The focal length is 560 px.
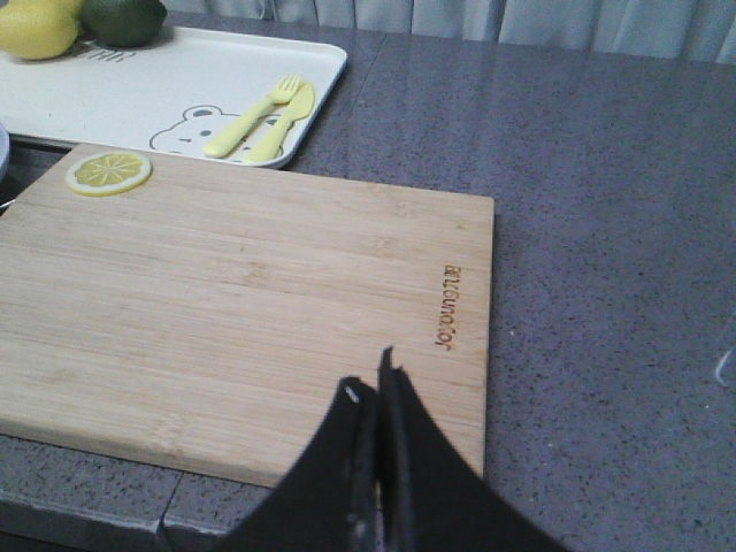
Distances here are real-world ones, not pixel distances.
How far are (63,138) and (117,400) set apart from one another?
28.2cm

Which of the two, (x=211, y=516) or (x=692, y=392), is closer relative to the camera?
(x=211, y=516)

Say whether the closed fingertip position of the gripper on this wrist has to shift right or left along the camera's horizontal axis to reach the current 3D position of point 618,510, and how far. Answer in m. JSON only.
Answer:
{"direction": "right", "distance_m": 0.111}

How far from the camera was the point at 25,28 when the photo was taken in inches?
22.63

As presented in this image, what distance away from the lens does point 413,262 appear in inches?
14.06

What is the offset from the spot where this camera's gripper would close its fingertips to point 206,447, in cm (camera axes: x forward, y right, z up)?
(14.1, -7.4, -5.2)

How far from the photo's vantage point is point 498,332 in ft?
1.106

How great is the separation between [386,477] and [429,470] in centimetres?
1.5

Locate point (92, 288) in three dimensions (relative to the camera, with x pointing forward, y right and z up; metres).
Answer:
(0.332, -0.158, -0.015)

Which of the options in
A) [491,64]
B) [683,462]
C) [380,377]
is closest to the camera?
[380,377]

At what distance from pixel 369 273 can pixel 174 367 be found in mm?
126

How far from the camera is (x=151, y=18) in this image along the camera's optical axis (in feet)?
2.048

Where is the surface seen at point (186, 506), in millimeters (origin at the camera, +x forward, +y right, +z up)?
(252, -78, -108)

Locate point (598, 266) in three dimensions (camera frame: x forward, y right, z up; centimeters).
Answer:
(38.7, 15.9, -0.2)

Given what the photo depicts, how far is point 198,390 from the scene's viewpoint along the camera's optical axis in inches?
11.04

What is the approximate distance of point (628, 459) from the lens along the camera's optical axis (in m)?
0.277

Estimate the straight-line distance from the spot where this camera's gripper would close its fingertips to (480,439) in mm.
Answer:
163

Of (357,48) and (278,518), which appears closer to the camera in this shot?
(278,518)

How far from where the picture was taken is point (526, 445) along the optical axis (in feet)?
0.920

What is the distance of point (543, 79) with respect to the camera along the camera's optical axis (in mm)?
628

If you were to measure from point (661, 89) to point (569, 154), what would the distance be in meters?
0.202

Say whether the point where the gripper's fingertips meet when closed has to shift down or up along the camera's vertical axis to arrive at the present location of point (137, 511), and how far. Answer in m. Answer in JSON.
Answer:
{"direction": "down", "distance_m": 0.077}

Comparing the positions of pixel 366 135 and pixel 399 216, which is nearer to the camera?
pixel 399 216

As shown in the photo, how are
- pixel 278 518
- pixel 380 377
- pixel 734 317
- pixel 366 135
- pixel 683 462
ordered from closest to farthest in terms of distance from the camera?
pixel 278 518 → pixel 380 377 → pixel 683 462 → pixel 734 317 → pixel 366 135

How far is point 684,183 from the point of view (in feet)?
1.548

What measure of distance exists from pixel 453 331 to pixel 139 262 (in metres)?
0.195

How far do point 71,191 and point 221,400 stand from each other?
0.222m
